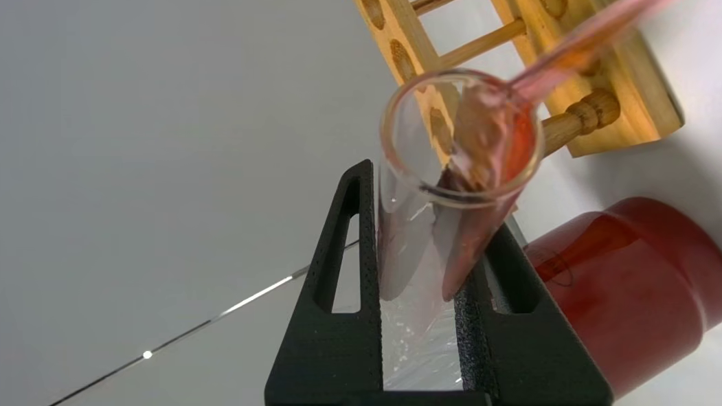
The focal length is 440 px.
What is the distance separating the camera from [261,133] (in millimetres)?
382

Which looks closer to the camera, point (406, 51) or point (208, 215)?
point (406, 51)

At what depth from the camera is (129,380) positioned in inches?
14.72

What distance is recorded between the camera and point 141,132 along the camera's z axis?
373mm

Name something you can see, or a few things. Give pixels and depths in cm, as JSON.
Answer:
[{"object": "dark red cup", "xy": [629, 284], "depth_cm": 18.2}]

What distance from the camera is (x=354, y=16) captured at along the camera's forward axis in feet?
1.273

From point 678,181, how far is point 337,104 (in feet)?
0.867

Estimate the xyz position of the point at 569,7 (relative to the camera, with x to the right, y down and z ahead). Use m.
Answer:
(0.088, -0.083, 0.182)

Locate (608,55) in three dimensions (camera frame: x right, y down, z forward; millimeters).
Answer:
(101, -60, 176)

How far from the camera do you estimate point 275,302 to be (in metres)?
0.383

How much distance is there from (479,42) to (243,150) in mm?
234

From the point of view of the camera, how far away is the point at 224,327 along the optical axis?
37.9cm

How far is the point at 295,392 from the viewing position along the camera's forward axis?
2.74 inches

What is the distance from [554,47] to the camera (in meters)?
0.202

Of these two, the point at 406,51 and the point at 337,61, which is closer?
the point at 406,51

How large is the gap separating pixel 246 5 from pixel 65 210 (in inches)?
9.03

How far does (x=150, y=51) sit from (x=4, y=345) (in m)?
0.270

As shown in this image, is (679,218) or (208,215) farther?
(208,215)
